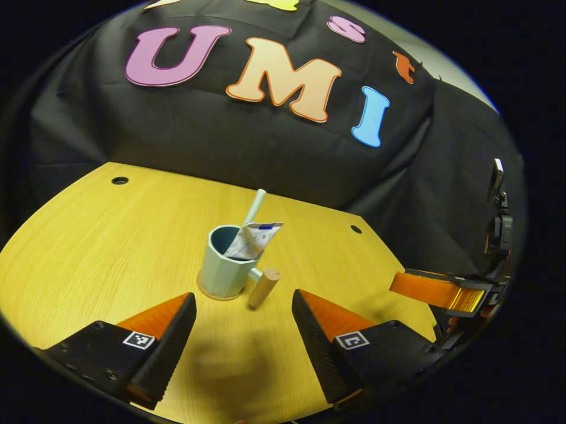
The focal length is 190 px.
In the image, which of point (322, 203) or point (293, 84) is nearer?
point (293, 84)

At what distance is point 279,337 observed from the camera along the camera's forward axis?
233 mm

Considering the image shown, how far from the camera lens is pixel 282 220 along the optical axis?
555mm

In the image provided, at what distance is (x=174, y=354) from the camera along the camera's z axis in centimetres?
6.3

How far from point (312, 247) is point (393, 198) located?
627 mm

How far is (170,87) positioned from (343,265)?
75.5cm

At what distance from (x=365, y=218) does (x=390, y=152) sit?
37.7 centimetres

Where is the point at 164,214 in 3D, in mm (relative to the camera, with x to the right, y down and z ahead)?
(-267, 3, 367)

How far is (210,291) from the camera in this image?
245mm

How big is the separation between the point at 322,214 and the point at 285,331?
52.8cm

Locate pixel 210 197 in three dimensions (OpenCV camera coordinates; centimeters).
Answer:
(-20.8, -4.9, 51.1)

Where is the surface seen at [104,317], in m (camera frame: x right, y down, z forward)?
(-0.227, 0.163, 0.124)

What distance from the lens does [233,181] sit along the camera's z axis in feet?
2.03

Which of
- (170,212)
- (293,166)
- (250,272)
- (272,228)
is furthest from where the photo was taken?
(293,166)

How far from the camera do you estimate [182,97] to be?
0.40m

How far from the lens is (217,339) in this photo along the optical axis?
0.632 ft

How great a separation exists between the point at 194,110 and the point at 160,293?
1.767 ft

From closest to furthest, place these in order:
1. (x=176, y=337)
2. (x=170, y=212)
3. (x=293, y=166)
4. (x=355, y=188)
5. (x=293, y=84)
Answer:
1. (x=176, y=337)
2. (x=170, y=212)
3. (x=293, y=84)
4. (x=293, y=166)
5. (x=355, y=188)

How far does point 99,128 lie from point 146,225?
18.47 inches

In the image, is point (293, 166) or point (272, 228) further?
point (293, 166)

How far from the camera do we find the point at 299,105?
1.681 ft

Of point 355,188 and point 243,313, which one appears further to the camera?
point 355,188

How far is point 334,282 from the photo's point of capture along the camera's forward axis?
401 millimetres
